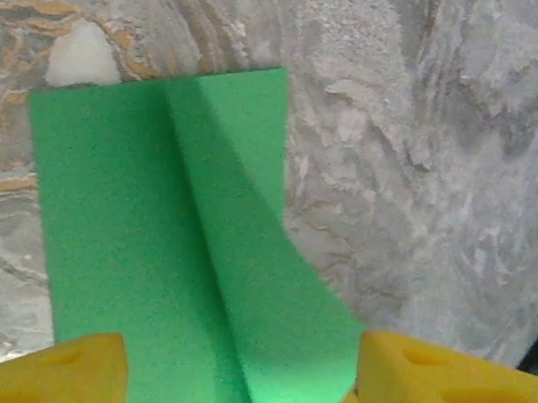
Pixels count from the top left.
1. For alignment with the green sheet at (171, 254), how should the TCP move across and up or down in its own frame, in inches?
left: 0.8, down: 0.9
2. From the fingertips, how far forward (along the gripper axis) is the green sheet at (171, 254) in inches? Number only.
2.6
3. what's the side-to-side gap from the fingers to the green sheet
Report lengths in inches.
left: 0.8
